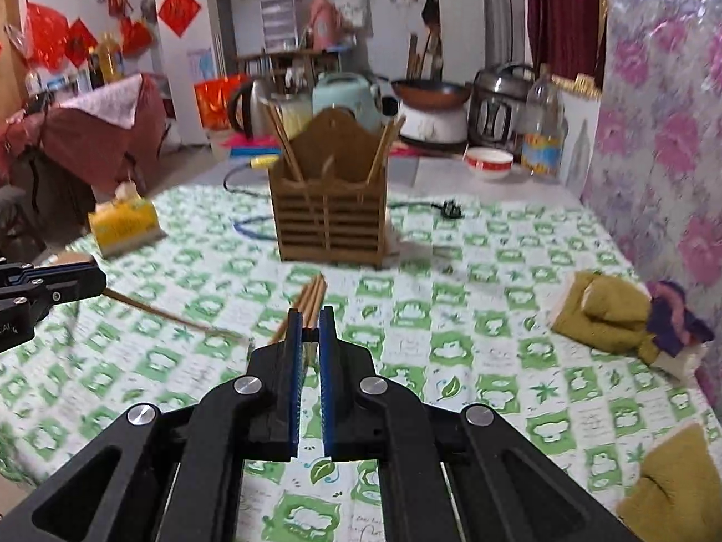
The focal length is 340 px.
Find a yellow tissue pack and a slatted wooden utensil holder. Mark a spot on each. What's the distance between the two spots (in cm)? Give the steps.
Yellow tissue pack: at (124, 223), depth ≈ 51.0 cm
Slatted wooden utensil holder: at (331, 213), depth ≈ 43.1 cm
Difference in the image plane ≈ 33.7 cm
Depth difference = 51.0 − 43.1 = 7.9 cm
Straight-line distance = √(difference in the image plane² + depth difference²) = √(33.7² + 7.9²) = 34.6 cm
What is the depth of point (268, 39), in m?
2.077
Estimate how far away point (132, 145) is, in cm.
188.2
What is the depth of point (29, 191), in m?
1.668
